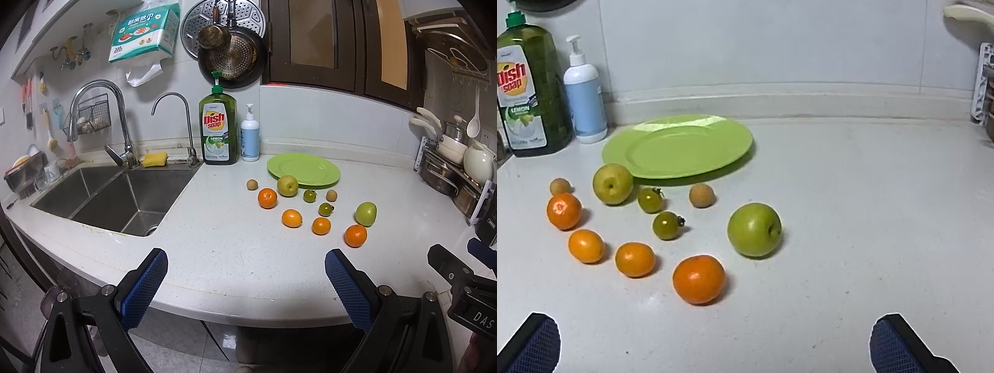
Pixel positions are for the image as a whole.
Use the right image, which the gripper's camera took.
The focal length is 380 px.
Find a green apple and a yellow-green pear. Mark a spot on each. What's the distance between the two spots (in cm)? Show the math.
Green apple: pixel (754, 230), depth ~ 33.3 cm
Yellow-green pear: pixel (612, 184), depth ~ 43.2 cm
Difference in the image plane ~ 16.1 cm
Depth difference = 43.2 - 33.3 = 9.9 cm
Total distance = sqrt(difference in the image plane**2 + depth difference**2) = sqrt(16.1**2 + 9.9**2) = 18.9 cm
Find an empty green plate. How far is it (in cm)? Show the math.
Position in the image: (677, 147)
Opposite edges: (602, 158), (753, 139)
Span in the image = sqrt((753 - 602)**2 + (158 - 139)**2) = 152 px
Actual span ~ 22.1 cm
Depth = focal length * actual span / span in the image = 380 * 22.1 / 152 = 55.2 cm
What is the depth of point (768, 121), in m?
0.654
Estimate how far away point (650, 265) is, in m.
0.337
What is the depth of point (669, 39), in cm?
62.0
